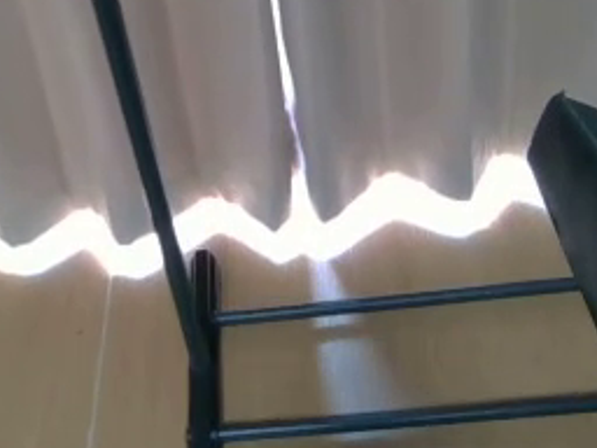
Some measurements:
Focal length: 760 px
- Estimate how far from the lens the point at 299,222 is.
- 44.1 in.
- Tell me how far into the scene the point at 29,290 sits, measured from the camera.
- 43.7 in.
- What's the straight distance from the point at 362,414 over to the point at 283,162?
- 13.4 in.
